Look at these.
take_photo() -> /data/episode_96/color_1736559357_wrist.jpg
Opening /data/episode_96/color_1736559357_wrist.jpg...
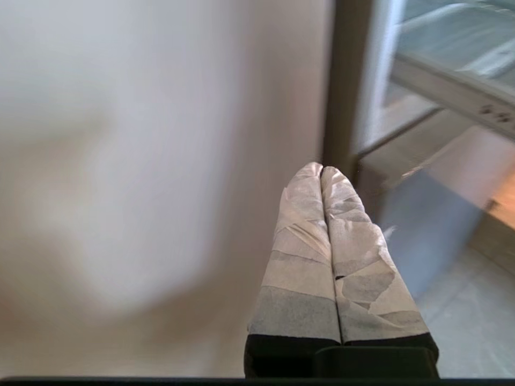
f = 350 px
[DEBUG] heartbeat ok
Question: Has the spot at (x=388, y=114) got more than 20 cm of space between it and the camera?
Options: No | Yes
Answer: Yes

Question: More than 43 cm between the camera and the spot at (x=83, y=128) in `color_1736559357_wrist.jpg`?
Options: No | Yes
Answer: No

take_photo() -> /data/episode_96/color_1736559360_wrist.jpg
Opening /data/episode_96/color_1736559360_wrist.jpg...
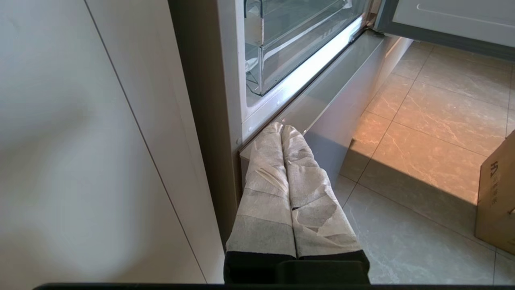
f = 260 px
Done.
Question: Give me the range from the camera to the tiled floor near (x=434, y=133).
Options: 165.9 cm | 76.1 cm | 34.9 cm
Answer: 165.9 cm

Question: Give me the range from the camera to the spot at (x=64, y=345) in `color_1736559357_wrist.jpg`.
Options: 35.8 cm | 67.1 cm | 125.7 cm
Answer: 35.8 cm

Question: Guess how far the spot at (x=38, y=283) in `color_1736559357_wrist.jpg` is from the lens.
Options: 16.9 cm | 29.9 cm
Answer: 29.9 cm

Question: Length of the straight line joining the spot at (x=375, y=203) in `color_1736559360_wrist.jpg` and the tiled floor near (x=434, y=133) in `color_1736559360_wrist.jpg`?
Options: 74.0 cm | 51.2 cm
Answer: 74.0 cm

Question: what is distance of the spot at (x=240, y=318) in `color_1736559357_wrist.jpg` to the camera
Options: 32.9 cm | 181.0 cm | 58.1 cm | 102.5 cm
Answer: 58.1 cm

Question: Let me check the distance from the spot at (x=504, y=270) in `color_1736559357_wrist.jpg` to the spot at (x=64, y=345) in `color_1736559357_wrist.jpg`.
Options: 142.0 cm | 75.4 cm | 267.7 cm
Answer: 142.0 cm

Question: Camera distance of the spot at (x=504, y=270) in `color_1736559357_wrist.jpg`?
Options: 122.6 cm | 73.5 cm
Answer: 122.6 cm

